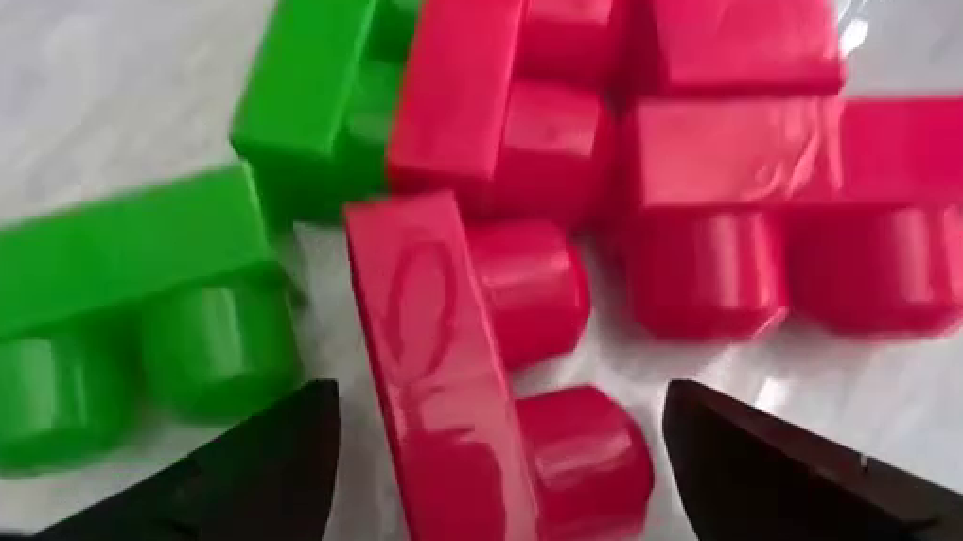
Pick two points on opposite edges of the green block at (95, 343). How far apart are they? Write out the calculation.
Physical size ≈ 4.0 cm
Edge pixels: (60, 212), (121, 439)
Apparent size = sqrt((121 - 60)^2 + (439 - 212)^2) = 235 px
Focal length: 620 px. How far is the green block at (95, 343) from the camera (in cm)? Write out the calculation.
Depth = focal length * physical size / apparent size = 620 * 4.0 / 235 = 10.6 cm
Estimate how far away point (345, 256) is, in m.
0.132
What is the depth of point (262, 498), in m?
0.072
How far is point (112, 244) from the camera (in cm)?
10.0
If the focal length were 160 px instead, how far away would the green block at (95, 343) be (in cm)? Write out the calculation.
Depth = focal length * physical size / apparent size = 160 * 4.0 / 235 = 2.7 cm
